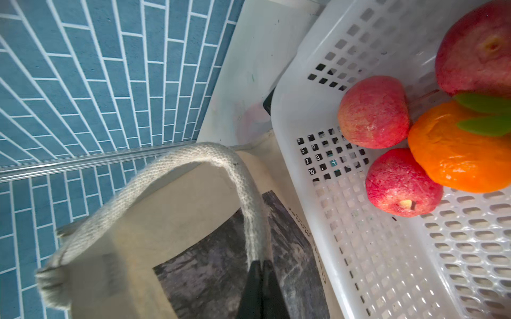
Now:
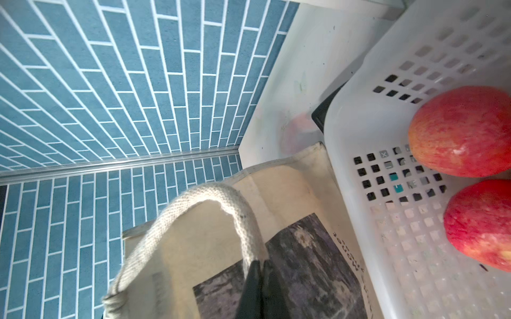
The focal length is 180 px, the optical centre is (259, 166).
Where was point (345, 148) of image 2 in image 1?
[289, 130]
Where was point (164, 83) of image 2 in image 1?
[99, 69]
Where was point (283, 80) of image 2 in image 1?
[236, 71]
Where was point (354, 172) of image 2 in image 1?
[298, 151]
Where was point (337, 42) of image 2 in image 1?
[282, 35]
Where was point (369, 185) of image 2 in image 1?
[310, 162]
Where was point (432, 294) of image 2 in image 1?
[359, 244]
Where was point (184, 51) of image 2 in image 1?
[122, 34]
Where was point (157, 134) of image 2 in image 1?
[96, 130]
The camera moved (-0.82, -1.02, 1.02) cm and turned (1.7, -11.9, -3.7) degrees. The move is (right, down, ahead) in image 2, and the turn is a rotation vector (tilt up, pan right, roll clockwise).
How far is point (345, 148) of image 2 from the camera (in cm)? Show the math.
Match in image 1: (289, 130)
Lens distortion: small
Corrected for the turn = (289, 130) rotated by (-1.7, 11.9, 3.7) degrees = (331, 137)
Parallax in x = 331 − 345 = -14 px
Pixels from centre = 331 − 259 = 72 px
Depth = (focal length × move right − pixels from centre × move ahead) ÷ parallax = (180 × (-0.82) − 72 × 1.02) ÷ (-14) = (-147.6 − 73.44) ÷ (-14) = -221.04 ÷ (-14) = 15.8 cm
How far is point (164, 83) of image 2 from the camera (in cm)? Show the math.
Match in image 1: (99, 69)
Lens distortion: small, but non-square pixels can throw off triangulation
Depth ≈ 46.0 cm
